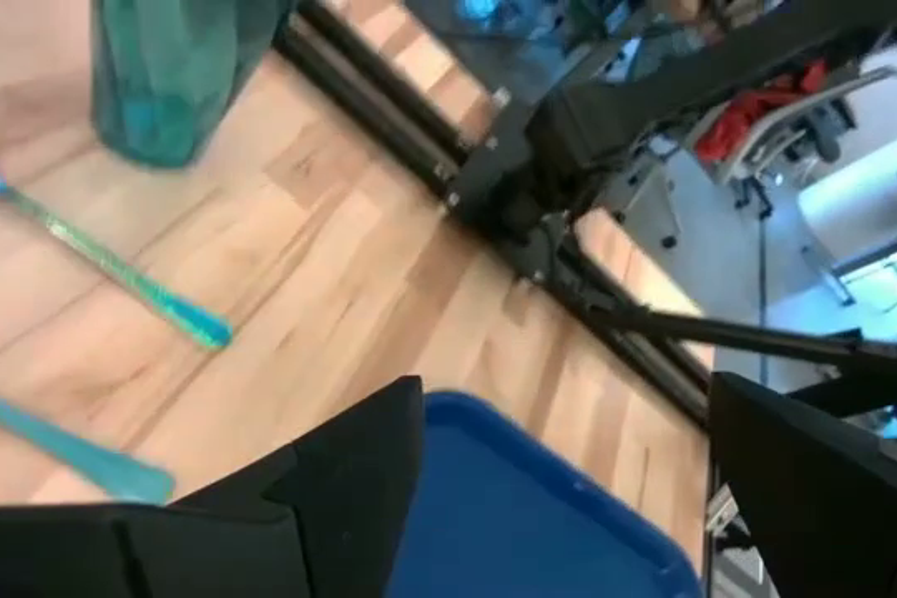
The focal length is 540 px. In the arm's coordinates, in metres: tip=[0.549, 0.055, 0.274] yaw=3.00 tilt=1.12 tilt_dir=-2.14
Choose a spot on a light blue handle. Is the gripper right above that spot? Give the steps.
Light blue handle: at (133, 480)
Going straight down, the gripper lands at: (205, 566)
Error right in the picture ≈ -0.045 m
Error up in the picture ≈ 0.035 m
Picture right, in the arm's axes = (cos(yaw), sin(yaw)) = (cos(3.00), sin(3.00)) = (-0.990, 0.141)
Picture up, in the arm's axes = (-sin(yaw), cos(yaw)) = (-0.141, -0.990)
Move = error right × picture right + error up × picture up = -0.045 × (-0.990, 0.141) + 0.035 × (-0.141, -0.990) = (0.040, -0.041) m
Target = tip + move = (0.549, 0.055) + (0.040, -0.041) = (0.589, 0.014) m
Length of the move = √(0.040² + (-0.041)²) = 0.057 m
Lined up (within 0.02 m)? 0.057 ≥ 0.02, so no
